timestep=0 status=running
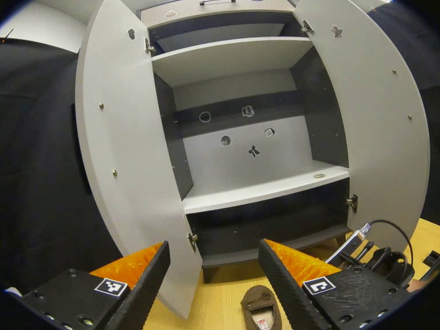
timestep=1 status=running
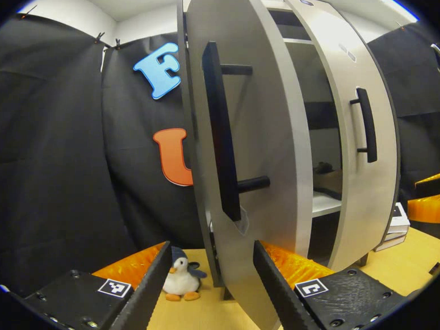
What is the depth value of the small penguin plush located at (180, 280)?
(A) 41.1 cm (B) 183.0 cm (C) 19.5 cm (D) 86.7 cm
(A)
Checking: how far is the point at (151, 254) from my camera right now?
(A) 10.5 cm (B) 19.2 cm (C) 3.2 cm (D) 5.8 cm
(A)
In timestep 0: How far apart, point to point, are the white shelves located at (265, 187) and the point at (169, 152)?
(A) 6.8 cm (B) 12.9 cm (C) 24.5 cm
(C)
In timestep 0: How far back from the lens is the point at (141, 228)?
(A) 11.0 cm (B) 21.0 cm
(B)
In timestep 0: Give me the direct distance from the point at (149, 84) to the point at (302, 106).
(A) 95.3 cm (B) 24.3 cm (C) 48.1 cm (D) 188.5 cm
(C)
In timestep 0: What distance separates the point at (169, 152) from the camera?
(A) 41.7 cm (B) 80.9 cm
(A)
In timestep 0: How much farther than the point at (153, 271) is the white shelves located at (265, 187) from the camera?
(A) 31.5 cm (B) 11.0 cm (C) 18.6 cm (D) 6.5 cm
(A)
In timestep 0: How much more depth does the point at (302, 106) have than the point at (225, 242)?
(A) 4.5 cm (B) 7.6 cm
(B)
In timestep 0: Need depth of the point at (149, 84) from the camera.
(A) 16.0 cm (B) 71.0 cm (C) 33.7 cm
(C)
